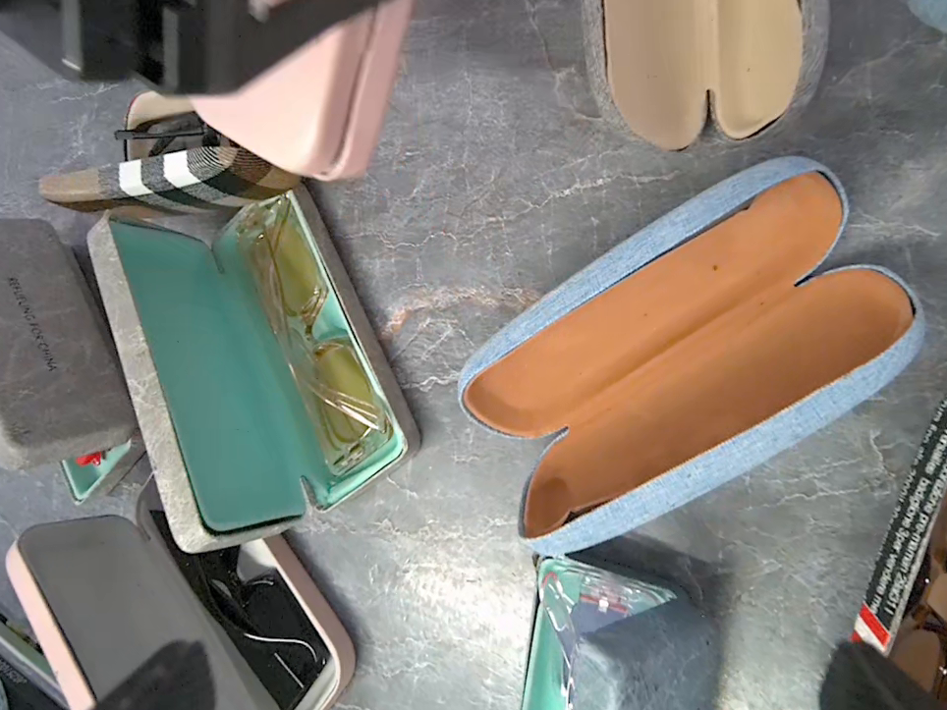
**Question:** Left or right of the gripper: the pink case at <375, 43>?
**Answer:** For the pink case at <375, 43>, it's left.

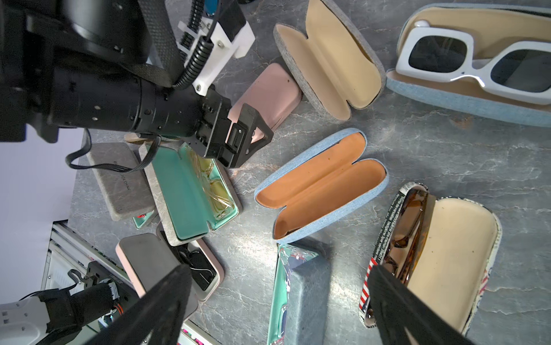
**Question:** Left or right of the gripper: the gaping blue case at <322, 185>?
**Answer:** For the gaping blue case at <322, 185>, it's right.

